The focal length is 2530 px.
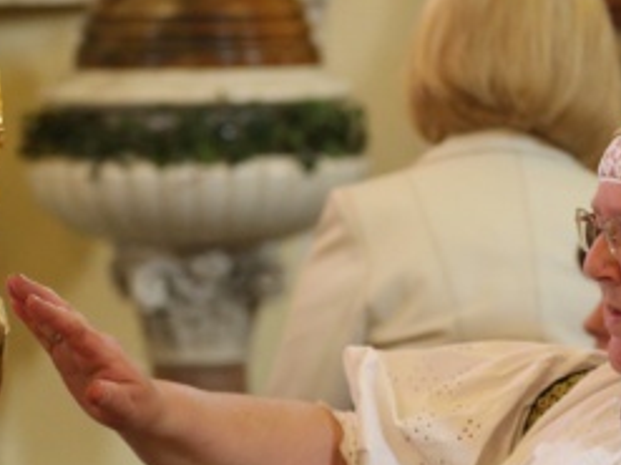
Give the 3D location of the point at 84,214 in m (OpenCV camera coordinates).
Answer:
(-0.48, -0.04, 5.35)

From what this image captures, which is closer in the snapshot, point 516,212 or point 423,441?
point 423,441

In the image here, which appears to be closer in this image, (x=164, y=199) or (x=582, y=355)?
(x=582, y=355)

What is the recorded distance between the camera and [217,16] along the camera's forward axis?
534cm

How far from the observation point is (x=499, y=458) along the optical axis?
9.48ft

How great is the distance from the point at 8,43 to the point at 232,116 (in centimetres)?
75

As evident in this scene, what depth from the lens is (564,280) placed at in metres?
3.89

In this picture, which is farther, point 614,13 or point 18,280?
point 614,13

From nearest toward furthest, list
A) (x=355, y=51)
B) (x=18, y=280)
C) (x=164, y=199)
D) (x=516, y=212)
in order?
1. (x=18, y=280)
2. (x=516, y=212)
3. (x=164, y=199)
4. (x=355, y=51)

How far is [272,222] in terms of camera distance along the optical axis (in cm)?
535

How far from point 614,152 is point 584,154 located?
1321 mm

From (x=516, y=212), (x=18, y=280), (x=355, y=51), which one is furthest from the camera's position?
(x=355, y=51)

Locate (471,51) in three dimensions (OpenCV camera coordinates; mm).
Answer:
(245, -275, 3850)

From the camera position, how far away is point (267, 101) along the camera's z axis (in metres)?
5.28

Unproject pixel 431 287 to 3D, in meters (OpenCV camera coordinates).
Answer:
(0.18, 0.08, 3.83)

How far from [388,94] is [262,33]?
5.79 ft

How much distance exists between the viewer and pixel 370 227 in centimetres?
387

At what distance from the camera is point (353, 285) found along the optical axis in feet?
12.7

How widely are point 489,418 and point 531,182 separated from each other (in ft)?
3.36

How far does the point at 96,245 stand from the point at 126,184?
702 mm

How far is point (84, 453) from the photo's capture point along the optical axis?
5.94 meters

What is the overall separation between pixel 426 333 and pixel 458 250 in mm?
138

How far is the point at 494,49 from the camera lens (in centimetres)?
384
